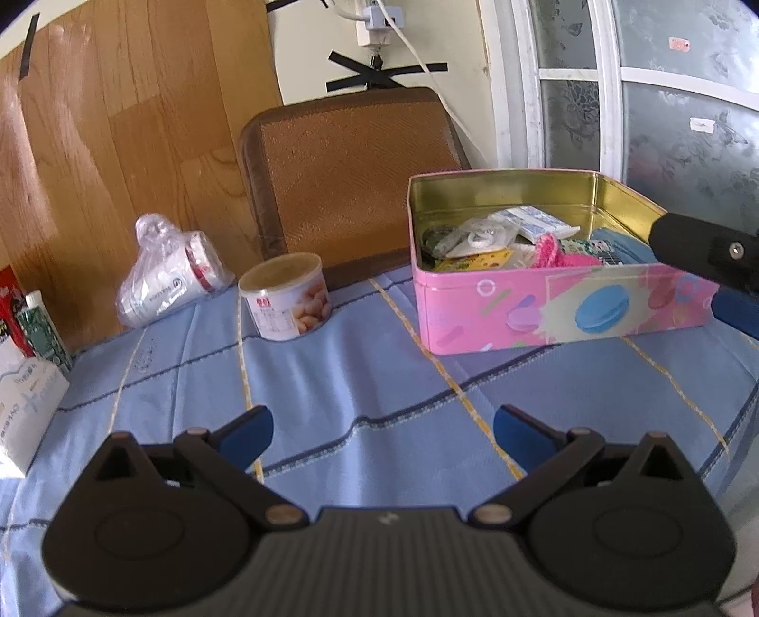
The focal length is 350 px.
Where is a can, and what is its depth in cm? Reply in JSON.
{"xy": [285, 294], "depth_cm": 28.3}
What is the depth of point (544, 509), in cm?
5.6
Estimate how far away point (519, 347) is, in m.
0.25
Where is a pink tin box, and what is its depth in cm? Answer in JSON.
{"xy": [486, 309], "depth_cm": 23.3}
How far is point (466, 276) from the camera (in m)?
0.22
